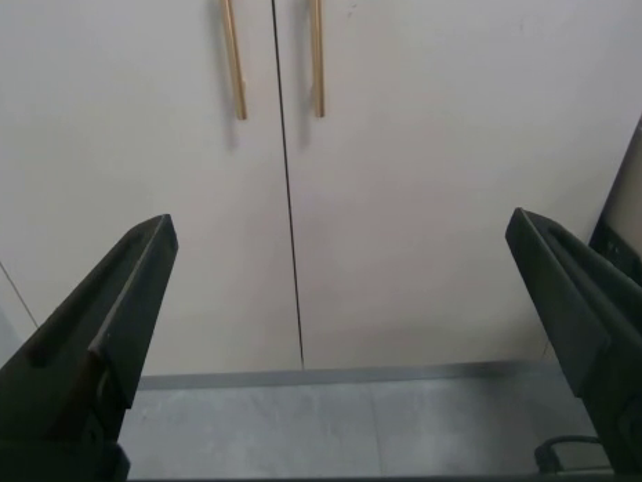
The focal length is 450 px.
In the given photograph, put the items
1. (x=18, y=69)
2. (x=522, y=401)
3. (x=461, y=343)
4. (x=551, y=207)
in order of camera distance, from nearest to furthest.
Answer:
(x=18, y=69) → (x=551, y=207) → (x=461, y=343) → (x=522, y=401)

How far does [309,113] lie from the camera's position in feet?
1.578

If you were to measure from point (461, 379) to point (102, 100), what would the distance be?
740 millimetres

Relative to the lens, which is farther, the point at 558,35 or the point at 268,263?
the point at 268,263

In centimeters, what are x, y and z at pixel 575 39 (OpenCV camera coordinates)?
(24.7, -19.6, 44.9)

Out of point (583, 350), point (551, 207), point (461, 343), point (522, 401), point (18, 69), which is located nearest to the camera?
point (583, 350)

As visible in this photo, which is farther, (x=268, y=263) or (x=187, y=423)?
(x=187, y=423)

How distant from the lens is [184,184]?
524mm

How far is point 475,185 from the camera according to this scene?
545 mm

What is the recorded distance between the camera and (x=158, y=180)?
520mm

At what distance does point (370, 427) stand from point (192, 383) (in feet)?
1.082

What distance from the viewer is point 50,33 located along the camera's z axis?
1.376ft

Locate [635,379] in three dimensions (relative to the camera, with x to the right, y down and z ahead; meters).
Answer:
(0.055, 0.024, 0.079)

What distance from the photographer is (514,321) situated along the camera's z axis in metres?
0.692

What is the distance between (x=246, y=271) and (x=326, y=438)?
36.0cm

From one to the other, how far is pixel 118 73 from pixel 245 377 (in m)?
0.556

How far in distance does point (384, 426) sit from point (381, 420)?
0.036 ft

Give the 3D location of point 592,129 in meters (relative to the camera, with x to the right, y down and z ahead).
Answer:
(0.300, -0.123, 0.508)

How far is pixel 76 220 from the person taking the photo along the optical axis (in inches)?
21.58

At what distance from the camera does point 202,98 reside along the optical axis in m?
0.464

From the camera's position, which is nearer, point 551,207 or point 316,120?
point 316,120

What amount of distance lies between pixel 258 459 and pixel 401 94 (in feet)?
2.011

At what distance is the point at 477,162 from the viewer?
1.727 ft
